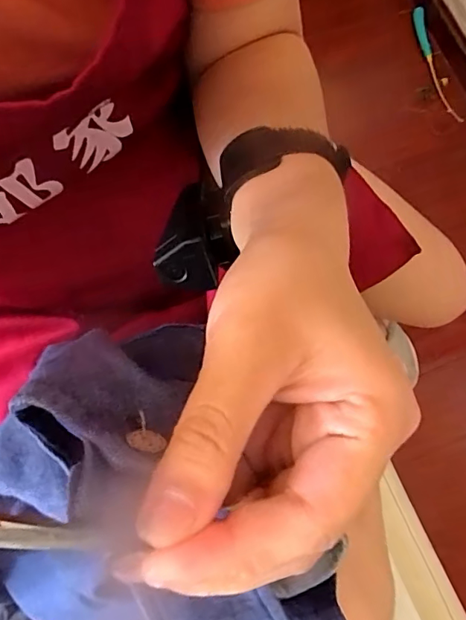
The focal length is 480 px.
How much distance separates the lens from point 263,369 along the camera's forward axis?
0.431ft

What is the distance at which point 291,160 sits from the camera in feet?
0.717

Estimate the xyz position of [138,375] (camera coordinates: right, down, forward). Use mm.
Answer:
(-31, 21, 156)

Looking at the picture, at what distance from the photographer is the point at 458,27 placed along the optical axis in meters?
0.988

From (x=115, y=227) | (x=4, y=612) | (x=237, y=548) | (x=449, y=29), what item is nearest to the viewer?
(x=237, y=548)

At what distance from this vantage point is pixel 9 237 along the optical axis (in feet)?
1.016

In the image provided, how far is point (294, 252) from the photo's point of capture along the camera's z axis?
15.6 centimetres

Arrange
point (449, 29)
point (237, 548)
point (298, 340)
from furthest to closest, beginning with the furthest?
point (449, 29) → point (298, 340) → point (237, 548)

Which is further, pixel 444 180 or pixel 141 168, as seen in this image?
pixel 444 180

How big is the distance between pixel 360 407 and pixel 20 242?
266mm

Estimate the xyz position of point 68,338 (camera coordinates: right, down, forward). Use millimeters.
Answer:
(-124, 21, 362)

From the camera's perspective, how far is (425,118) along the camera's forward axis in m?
1.066

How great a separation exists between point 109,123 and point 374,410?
0.746 feet

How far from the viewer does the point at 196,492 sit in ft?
0.385

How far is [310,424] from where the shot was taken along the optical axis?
137 millimetres

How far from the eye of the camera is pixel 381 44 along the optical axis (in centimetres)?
113.5

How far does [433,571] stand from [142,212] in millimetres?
539

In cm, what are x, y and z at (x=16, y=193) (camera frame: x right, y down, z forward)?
(-11.8, -6.3, 25.7)

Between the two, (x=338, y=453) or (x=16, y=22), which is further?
(x=16, y=22)

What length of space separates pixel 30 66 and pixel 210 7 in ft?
0.339

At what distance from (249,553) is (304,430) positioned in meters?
0.037

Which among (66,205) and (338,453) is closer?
(338,453)

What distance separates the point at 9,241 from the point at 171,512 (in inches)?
10.00
